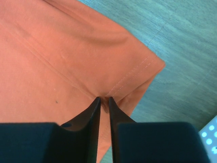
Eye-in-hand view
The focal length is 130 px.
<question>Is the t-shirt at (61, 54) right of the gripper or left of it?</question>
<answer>left</answer>
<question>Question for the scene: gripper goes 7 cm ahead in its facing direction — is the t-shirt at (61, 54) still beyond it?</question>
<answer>No.</answer>
